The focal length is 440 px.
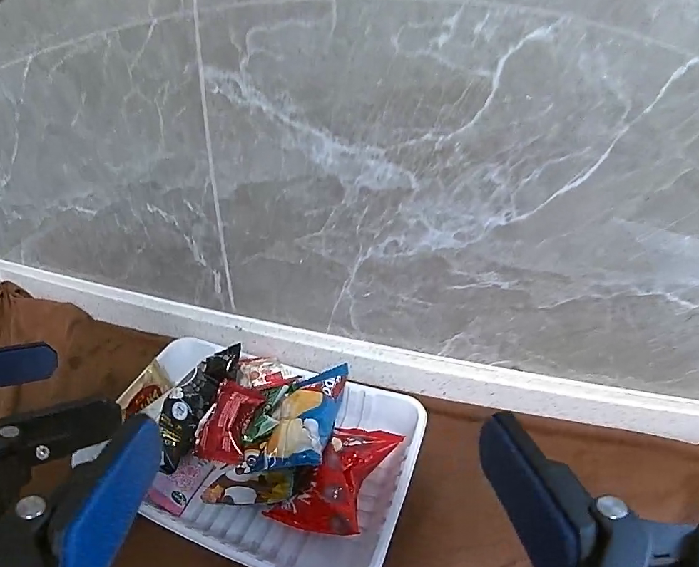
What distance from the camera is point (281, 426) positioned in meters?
0.31

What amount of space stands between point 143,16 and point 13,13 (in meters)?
0.20

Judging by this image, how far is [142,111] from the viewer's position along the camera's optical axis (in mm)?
333

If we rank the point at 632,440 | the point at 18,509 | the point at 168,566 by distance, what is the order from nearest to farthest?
the point at 18,509 → the point at 168,566 → the point at 632,440

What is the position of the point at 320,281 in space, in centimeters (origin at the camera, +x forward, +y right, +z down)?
(38.2, -2.5, -0.2)

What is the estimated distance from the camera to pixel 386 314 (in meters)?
0.38

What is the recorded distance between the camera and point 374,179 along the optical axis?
1.038 feet

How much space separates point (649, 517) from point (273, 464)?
33.4cm

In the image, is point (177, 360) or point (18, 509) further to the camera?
point (177, 360)

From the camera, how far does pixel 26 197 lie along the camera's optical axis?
1.427 feet

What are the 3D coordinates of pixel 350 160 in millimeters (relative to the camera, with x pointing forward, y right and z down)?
(313, 1, -91)

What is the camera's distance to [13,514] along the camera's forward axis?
2.25 inches

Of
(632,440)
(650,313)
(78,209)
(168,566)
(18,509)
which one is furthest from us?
(78,209)

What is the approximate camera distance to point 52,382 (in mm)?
399

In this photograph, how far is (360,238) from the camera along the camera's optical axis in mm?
348

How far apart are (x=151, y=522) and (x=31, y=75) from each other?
462mm

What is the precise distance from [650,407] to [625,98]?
0.919 feet

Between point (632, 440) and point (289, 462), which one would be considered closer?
point (289, 462)

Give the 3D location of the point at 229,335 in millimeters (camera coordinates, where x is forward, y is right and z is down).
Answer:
(431, -123, 53)

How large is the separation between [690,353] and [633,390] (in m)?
0.07

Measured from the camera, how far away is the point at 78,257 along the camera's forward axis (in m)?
0.46

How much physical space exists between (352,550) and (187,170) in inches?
13.54

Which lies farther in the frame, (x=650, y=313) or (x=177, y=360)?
(x=177, y=360)
